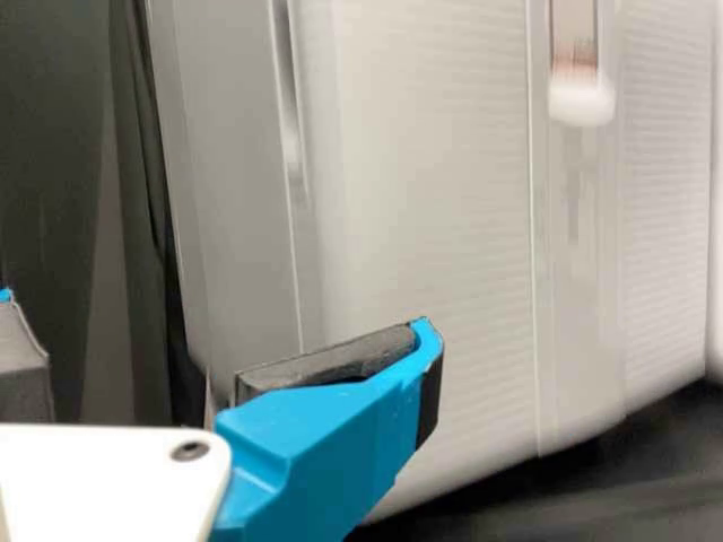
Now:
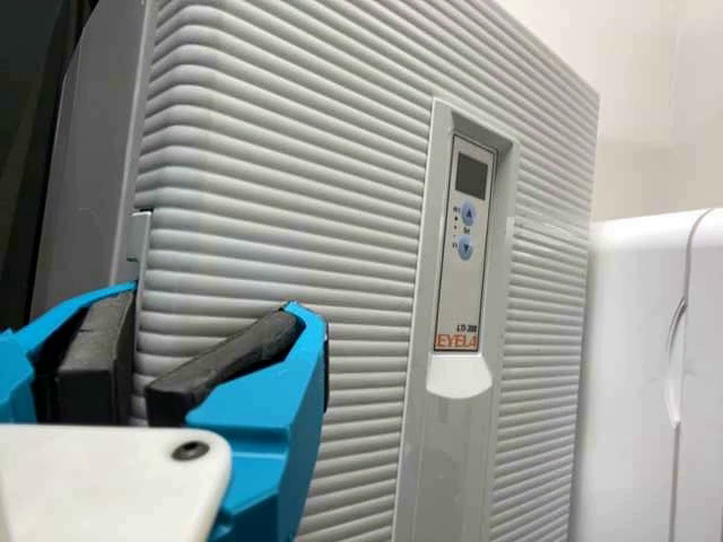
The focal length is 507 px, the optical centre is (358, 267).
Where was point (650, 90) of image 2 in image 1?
out of view
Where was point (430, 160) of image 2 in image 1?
out of view
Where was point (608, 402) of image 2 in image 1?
out of view
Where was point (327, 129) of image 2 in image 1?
out of view
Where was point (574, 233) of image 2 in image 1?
out of view
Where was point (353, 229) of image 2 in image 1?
out of view
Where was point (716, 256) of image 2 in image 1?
out of view
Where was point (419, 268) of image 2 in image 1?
out of view
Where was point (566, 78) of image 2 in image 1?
out of view
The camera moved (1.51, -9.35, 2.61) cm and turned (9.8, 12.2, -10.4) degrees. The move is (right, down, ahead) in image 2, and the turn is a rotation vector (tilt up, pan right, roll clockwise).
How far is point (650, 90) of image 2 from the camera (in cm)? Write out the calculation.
Same point in image 1: out of view, so can't triangulate
Depth by eye ≈ 59.0 cm
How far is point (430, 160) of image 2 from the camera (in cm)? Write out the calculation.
Same point in image 1: out of view, so can't triangulate
Depth by eye ≈ 24.6 cm
